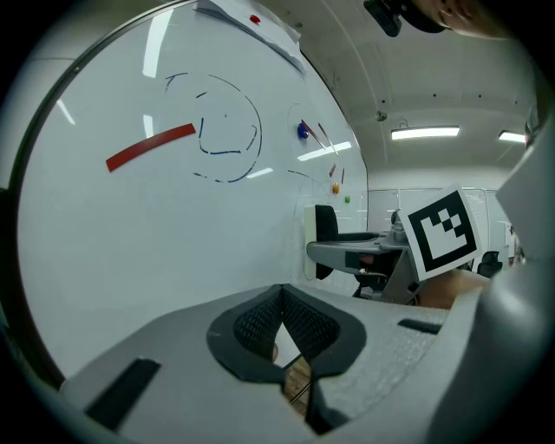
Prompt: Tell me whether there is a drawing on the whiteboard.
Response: Yes, there are dark marker lines drawn on the whiteboard.

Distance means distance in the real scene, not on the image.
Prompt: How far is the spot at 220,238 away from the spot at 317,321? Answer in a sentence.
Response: The 3D distance between the spot at 220,238 and the spot at 317,321 comes to 10.7 centimeters.

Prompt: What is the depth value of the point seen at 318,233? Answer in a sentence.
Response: The point seen at 318,233 is at a depth of 18.4 centimeters.

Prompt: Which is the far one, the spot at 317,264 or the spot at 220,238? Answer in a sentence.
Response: Comparing how far the spot at 317,264 and the spot at 220,238 are from the camera, the farther is the spot at 317,264.

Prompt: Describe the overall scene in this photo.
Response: A gripper with dark, textured fingers points toward a large whiteboard in a bright indoor room. The board has dark marker lines, a red strip and some small colored pieces on it. To the right are a black-and-white square marker, some furniture and ceiling lights.

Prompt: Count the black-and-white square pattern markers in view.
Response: One marker.

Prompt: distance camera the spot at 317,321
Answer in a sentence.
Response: The spot at 317,321 lies at roughly 6.2 centimeters from the camera.

